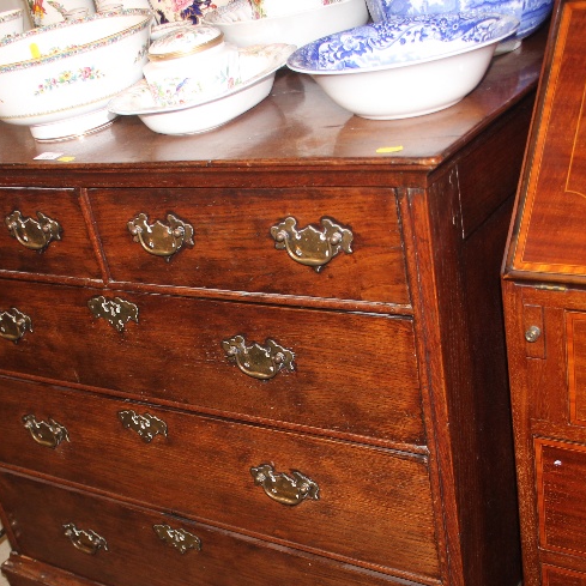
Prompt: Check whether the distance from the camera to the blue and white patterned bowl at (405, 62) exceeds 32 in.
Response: yep

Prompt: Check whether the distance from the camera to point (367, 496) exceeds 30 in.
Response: yep

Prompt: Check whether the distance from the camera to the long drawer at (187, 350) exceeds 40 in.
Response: yep

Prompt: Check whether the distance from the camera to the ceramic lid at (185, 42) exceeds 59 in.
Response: yep

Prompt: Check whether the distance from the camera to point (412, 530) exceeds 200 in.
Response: nope

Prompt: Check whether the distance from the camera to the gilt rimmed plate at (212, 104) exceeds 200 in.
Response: nope

